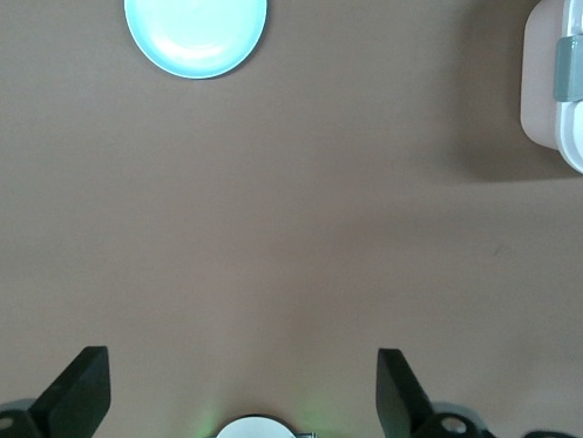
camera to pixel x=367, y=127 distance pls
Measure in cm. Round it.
Approximately 64cm.
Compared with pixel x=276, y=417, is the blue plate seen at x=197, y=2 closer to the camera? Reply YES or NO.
YES
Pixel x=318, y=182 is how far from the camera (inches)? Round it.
About 26in.
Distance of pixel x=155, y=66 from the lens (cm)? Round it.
It's roughly 61cm from the lens.
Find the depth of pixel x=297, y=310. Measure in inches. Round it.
Estimated at 28in.
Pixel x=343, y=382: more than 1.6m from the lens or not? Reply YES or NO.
NO
